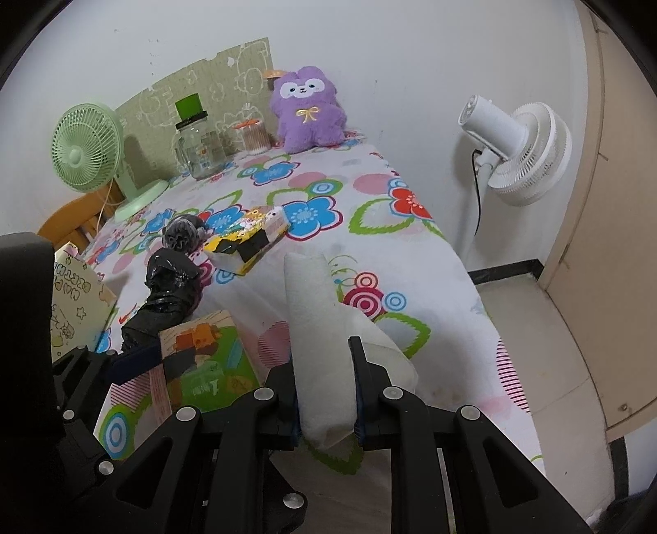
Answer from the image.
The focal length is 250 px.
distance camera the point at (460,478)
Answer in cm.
It's roughly 4.7 cm from the lens.
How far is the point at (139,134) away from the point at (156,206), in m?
0.284 m
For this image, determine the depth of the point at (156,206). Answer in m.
Somewhere near 0.435 m.
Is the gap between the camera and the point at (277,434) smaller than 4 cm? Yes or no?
No.
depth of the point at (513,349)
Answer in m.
Around 0.776 m.
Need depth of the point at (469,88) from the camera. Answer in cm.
About 44.4 cm from the camera.
